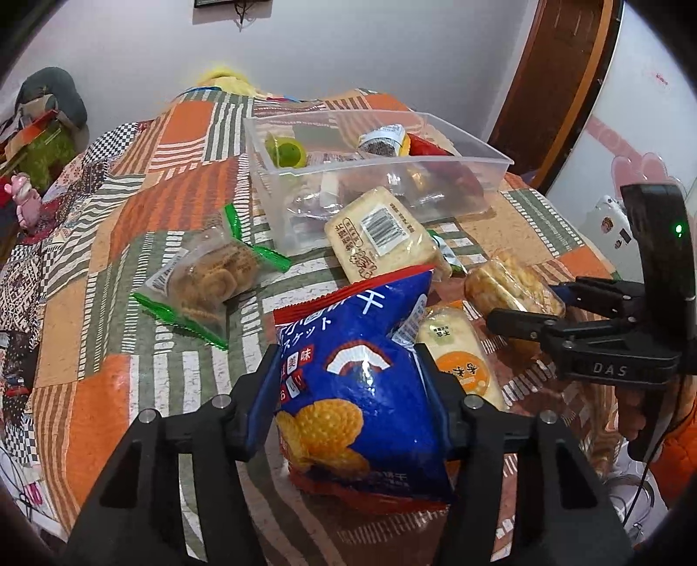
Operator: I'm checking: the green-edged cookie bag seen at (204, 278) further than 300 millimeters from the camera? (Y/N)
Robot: N
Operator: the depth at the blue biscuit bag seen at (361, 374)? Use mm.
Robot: 86 millimeters
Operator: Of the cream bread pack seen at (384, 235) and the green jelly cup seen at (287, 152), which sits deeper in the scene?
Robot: the green jelly cup
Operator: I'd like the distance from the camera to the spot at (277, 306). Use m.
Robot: 0.176 meters
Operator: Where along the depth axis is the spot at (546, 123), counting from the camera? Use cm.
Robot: 131.5 centimeters
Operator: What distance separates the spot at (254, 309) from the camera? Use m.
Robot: 0.176 meters
